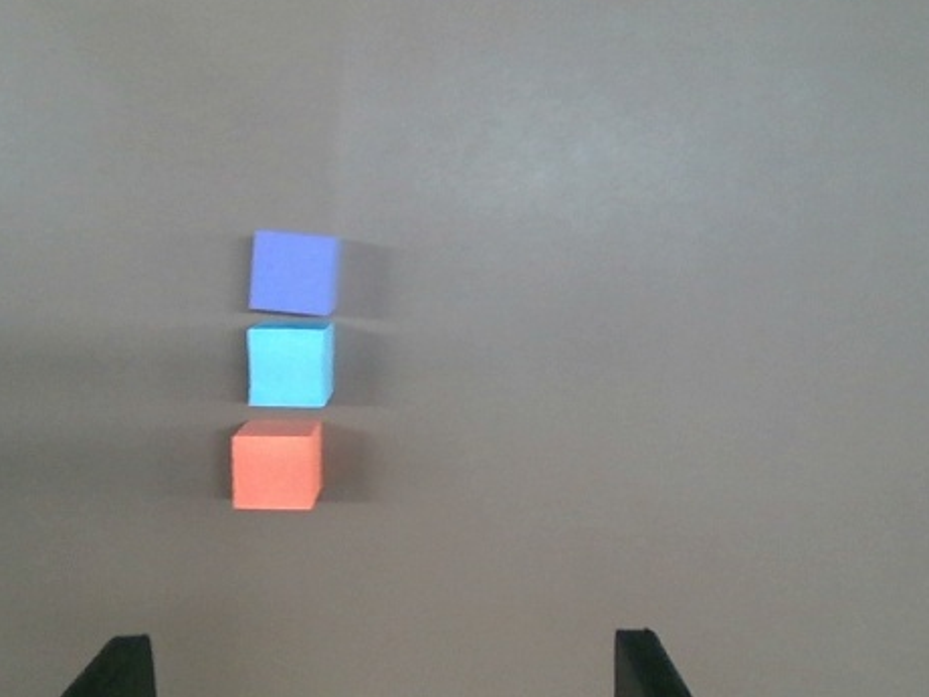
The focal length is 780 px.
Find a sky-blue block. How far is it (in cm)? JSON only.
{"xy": [291, 352], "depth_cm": 60.8}
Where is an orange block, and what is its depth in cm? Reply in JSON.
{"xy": [277, 453], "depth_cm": 62.5}
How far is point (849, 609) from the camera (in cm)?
71.9
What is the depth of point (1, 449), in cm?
68.3
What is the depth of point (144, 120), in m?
0.636
